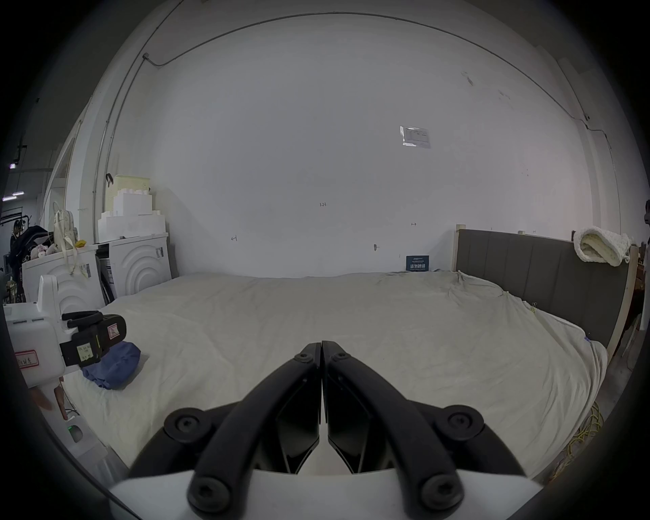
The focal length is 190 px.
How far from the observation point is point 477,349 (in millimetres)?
386

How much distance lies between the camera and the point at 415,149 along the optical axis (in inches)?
43.70

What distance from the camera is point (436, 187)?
45.22 inches

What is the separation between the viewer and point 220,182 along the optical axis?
122.0 cm

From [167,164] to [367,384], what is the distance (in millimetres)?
2050

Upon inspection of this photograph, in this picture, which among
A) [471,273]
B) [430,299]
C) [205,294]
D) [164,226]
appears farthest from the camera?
[164,226]

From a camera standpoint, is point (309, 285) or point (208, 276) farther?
point (208, 276)

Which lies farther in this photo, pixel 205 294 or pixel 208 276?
pixel 208 276

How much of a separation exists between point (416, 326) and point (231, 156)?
152.5cm

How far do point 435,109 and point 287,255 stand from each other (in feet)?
5.28

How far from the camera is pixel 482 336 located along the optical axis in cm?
42.7

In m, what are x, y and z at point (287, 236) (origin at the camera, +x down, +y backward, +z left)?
(-0.164, -1.264, 0.252)

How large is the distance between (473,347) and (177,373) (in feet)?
2.57

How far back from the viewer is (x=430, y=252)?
1.23 meters

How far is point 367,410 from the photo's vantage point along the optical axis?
0.06 m

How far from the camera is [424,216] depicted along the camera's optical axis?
1193 millimetres

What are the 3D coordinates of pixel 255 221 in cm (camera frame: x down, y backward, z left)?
(-27.0, -125.9, 48.6)

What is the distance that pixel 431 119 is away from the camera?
104.5 cm

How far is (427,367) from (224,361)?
1.648ft

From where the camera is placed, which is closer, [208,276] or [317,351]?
[317,351]

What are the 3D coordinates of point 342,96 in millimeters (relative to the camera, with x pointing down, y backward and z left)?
(-1187, -1056, -121)

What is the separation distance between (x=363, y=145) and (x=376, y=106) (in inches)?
13.96

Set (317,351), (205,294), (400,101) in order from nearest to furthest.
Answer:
(317,351), (205,294), (400,101)
